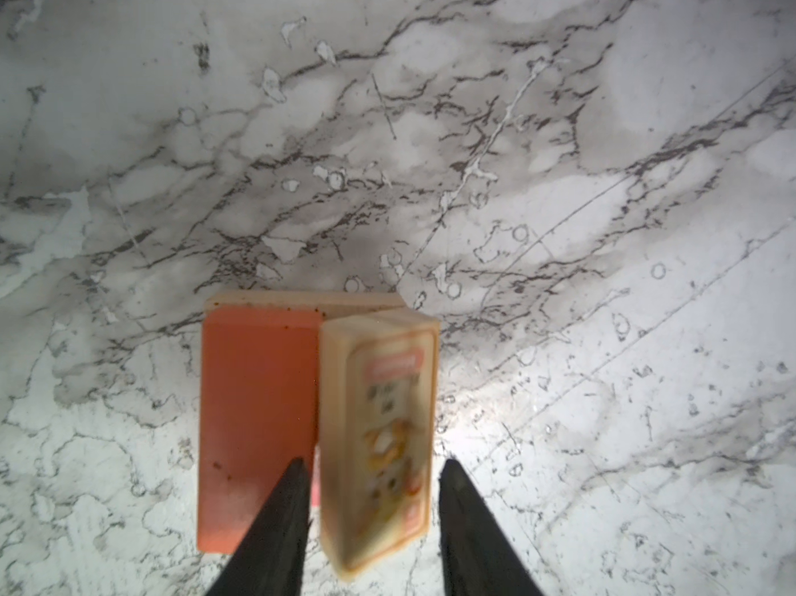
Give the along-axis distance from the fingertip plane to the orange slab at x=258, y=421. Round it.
1 centimetre

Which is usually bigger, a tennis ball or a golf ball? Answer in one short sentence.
A tennis ball is bigger than a golf ball.

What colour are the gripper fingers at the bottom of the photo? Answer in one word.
Black

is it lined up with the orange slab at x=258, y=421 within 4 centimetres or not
Yes

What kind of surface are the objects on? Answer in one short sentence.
They are on a white and grey surface with a marble pattern.

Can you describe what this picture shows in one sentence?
A pale cream block with a printed face is between two dark gripper fingers, beside a flat orange-red block on a marble-patterned surface.

